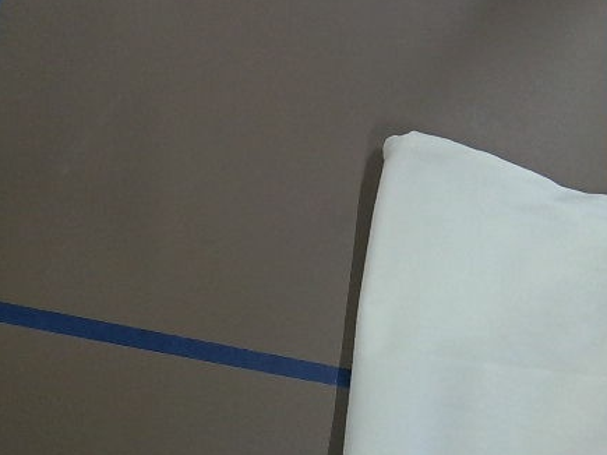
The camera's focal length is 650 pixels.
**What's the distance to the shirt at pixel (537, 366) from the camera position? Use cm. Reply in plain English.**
Around 37.5 cm.

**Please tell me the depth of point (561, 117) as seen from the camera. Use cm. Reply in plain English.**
I'd estimate 42.5 cm.

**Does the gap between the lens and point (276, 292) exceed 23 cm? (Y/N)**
Y

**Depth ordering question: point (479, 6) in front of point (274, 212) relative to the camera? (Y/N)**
N

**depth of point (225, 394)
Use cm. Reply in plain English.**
Looks like 33.5 cm.

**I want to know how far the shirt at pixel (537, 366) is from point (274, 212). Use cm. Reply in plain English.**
Roughly 17.5 cm.

